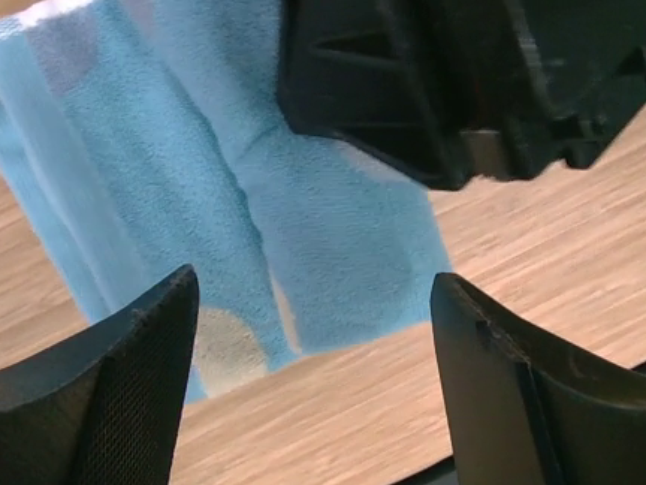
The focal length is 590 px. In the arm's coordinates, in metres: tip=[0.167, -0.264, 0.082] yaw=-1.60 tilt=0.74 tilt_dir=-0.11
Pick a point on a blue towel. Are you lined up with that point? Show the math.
Blue towel: at (147, 153)
Going straight down, the gripper lands at: (311, 255)
Offset right in the image: about -0.052 m
Offset up in the image: about 0.032 m
Image right, in the arm's axes = (cos(yaw), sin(yaw)) = (cos(-1.60), sin(-1.60)) = (-0.029, -1.000)
Image up, in the arm's axes = (-sin(yaw), cos(yaw)) = (1.000, -0.029)
Move = offset right * image right + offset up * image up = -0.052 * (-0.029, -1.000) + 0.032 * (1.000, -0.029) = (0.034, 0.051) m
Target = tip + move = (0.167, -0.264) + (0.034, 0.051) = (0.201, -0.213) m
Distance to move = sqrt(0.034^2 + 0.051^2) = 0.061 m
Lined up (within 0.02 m)? 0.061 >= 0.02, so no
